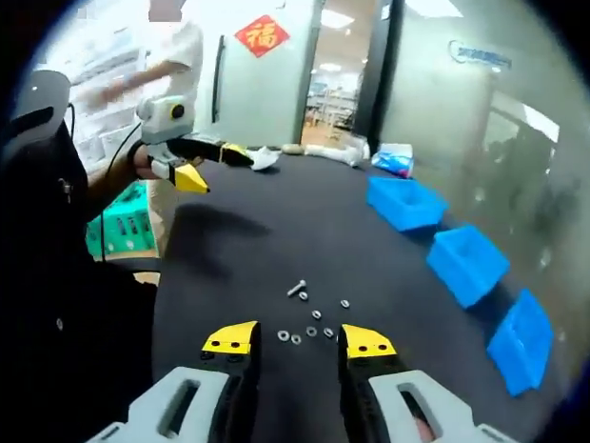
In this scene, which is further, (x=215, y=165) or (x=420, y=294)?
(x=215, y=165)

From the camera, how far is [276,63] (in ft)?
4.094

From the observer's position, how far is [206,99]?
4.231 feet

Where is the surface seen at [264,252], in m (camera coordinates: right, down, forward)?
(-0.039, 0.039, 0.249)

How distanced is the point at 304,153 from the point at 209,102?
124.7cm

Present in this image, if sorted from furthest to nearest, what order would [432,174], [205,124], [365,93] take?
1. [205,124]
2. [365,93]
3. [432,174]

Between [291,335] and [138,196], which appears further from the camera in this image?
[138,196]

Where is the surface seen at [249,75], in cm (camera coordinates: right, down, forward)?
(-37.0, -117.2, 127.7)

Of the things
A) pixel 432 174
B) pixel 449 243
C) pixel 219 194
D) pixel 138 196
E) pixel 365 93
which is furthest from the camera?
pixel 138 196

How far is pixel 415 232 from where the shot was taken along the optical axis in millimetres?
337

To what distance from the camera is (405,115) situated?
60.7cm

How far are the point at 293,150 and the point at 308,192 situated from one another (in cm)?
26.6

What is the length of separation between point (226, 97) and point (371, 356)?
5.816 feet

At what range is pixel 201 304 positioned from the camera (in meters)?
0.175

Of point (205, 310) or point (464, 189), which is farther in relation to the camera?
point (464, 189)

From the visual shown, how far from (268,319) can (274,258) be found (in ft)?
0.275

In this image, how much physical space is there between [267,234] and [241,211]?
0.070m

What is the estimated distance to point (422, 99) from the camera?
0.512 metres

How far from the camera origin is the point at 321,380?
0.424 ft

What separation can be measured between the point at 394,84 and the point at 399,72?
0.060 meters

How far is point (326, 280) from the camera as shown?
0.737ft

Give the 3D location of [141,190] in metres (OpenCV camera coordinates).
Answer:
(-1.110, -0.239, 1.130)

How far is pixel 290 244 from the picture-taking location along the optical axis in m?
0.270
